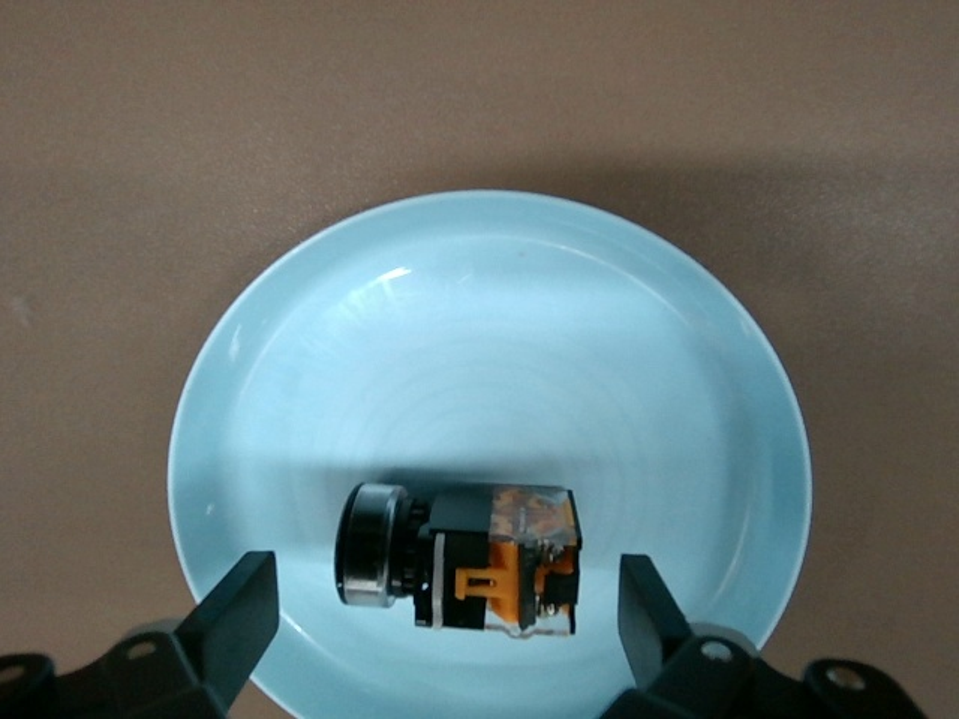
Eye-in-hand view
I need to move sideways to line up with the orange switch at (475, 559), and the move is 0.8 cm to the right.
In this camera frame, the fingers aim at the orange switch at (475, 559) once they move up.
